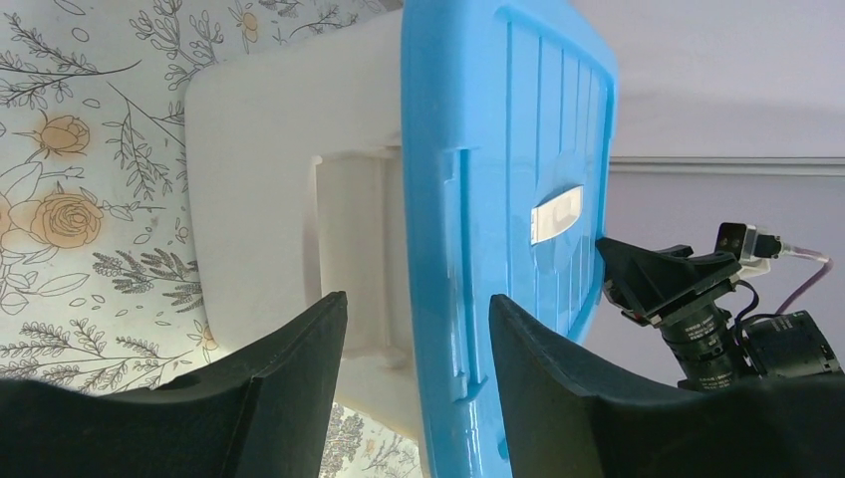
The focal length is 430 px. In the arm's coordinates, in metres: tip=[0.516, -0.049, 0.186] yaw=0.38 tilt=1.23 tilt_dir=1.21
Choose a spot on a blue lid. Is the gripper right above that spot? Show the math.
Blue lid: pixel (508, 64)
Where the gripper would land: (418, 297)
Offset right in the picture ~ 0.047 m
Offset up in the picture ~ 0.089 m
Picture right, in the arm's axes = (cos(yaw), sin(yaw)) = (cos(0.38), sin(0.38)) = (0.929, 0.371)
Picture up, in the arm's axes = (-sin(yaw), cos(yaw)) = (-0.371, 0.929)
Move = offset right * picture right + offset up * picture up = 0.047 * (0.929, 0.371) + 0.089 * (-0.371, 0.929) = (0.011, 0.100) m
Goal = tip + move = (0.516, -0.049) + (0.011, 0.100) = (0.527, 0.051) m
Length of the move = sqrt(0.011**2 + 0.100**2) = 0.101 m
Lined up (within 0.02 m)? 0.101 >= 0.02, so no
